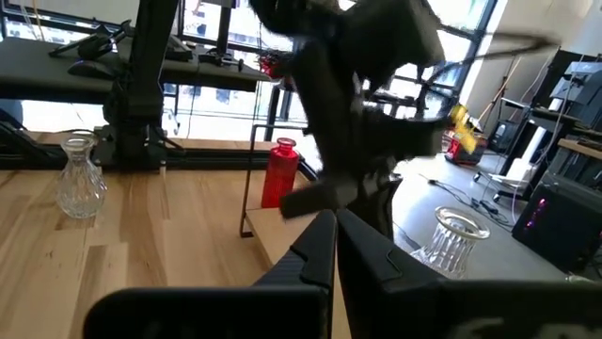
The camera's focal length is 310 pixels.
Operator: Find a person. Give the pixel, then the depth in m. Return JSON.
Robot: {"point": null, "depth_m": null}
Operator: depth of the red vase
In m, please. Return JSON.
Robot: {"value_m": 0.54}
